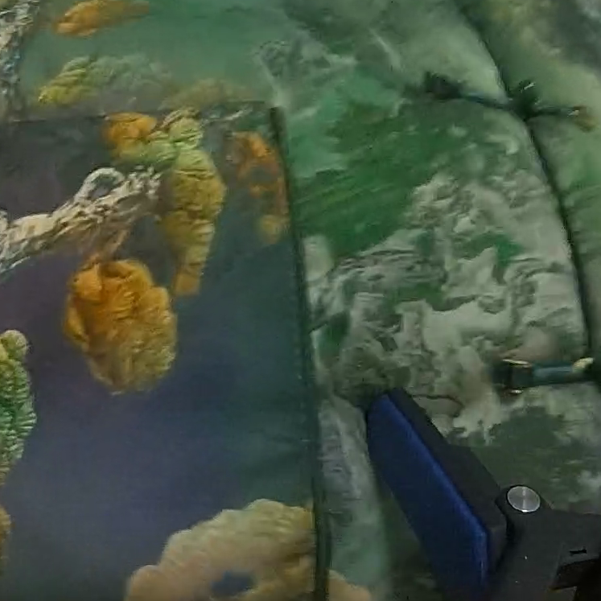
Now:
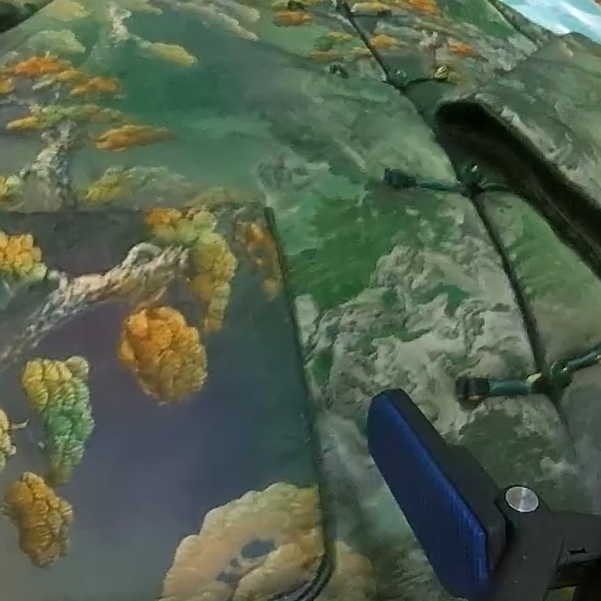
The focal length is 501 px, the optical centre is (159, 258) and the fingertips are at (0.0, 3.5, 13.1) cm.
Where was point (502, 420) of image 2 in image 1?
[542, 421]
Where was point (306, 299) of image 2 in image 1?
[318, 242]
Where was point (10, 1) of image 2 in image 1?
out of view
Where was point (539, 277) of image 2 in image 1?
[596, 234]
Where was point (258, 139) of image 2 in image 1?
[267, 18]
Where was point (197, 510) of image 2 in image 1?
[158, 531]
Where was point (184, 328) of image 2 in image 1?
[150, 289]
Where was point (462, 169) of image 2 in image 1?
[513, 84]
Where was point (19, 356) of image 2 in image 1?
out of view
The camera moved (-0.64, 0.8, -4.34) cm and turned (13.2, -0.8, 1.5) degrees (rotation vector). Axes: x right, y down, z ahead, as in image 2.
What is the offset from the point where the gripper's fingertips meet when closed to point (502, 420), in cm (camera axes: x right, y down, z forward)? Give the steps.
Match in image 1: (542, 421)
Lens distortion: large, but it mostly cancels out here
With the camera's turn undone = (542, 421) rotated by (-13.2, 0.8, -1.5) degrees = (603, 553)
Disparity in y = 553 - 420 = 133 px
Pixels from centre = 553 - 258 = 295 px
Depth = (focal length × move down - pixels from centre × move ahead) / disparity = (501 × 0.8 - 295 × (-4.34)) / 133 = (400.8 - (-1280.3)) / 133 = 1681.1 / 133 = 12.6 cm
Right of the camera ≈ 11.0 cm
Down from the camera ≈ 5.2 cm
Offset = (right, down, depth) - fingertips = (11.0, 5.2, 12.6) - (0.0, 3.5, 13.1) = (11.0, 1.7, -0.5) cm
Between the fingers? no
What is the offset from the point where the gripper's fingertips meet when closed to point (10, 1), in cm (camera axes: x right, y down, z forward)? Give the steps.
Match in image 1: out of view, so can't triangulate
Depth by eye ≈ 27.0 cm
Right of the camera ≈ -9.2 cm
Down from the camera ≈ -15.9 cm
Offset = (right, down, depth) - fingertips = (-9.2, -15.9, 27.0) - (0.0, 3.5, 13.1) = (-9.2, -19.4, 13.9) cm
Between the fingers? no
